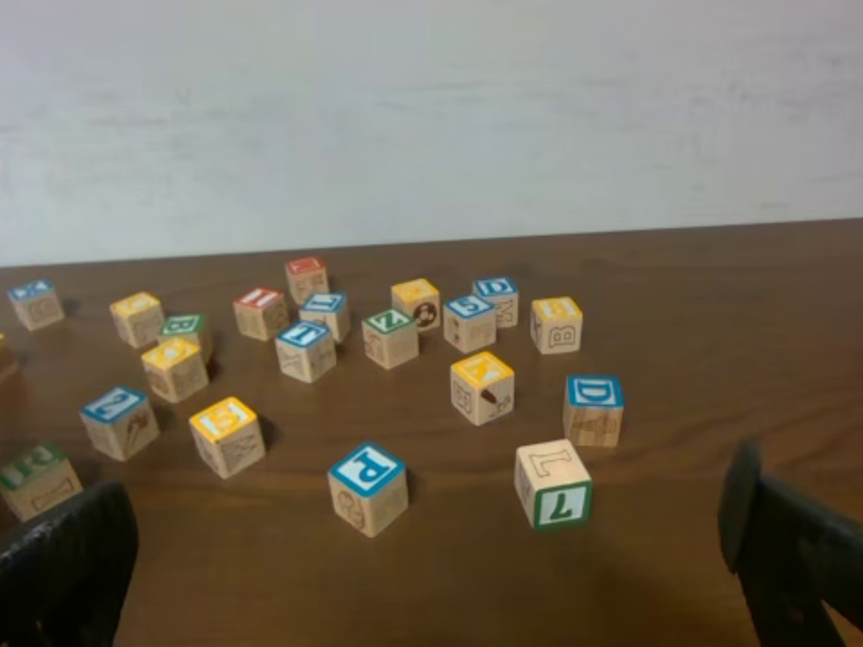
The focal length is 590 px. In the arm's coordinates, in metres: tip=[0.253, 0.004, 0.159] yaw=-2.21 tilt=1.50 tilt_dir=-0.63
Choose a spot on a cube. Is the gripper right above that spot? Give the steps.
Cube: at (551, 477)
Where the gripper would land: below the image
Gap right in the image: about 0.052 m
Gap up in the image: about 0.152 m
Image right, in the arm's axes = (cos(yaw), sin(yaw)) = (cos(-2.21), sin(-2.21)) = (-0.597, -0.803)
Image up, in the arm's axes = (-sin(yaw), cos(yaw)) = (0.803, -0.597)
Move = gap right * image right + gap up * image up = 0.052 * (-0.597, -0.803) + 0.152 * (0.803, -0.597) = (0.091, -0.133) m
New position = tip + move = (0.253, 0.004) + (0.091, -0.133) = (0.344, -0.129) m
Distance to move = sqrt(0.091^2 + (-0.133)^2) = 0.161 m
Lined up (within 0.02 m)? 0.161 >= 0.02, so no
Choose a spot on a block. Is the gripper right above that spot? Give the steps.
Block: at (367, 475)
Where the gripper would land: below the image
Gap right in the image: about -0.040 m
Gap up in the image: about 0.155 m
Image right, in the arm's axes = (cos(yaw), sin(yaw)) = (cos(-2.21), sin(-2.21)) = (-0.597, -0.803)
Image up, in the arm's axes = (-sin(yaw), cos(yaw)) = (0.803, -0.597)
Move = gap right * image right + gap up * image up = -0.040 * (-0.597, -0.803) + 0.155 * (0.803, -0.597) = (0.148, -0.060) m
New position = tip + move = (0.253, 0.004) + (0.148, -0.060) = (0.401, -0.056) m
Distance to move = sqrt(0.148^2 + (-0.060)^2) = 0.160 m
Lined up (within 0.02 m)? 0.160 >= 0.02, so no
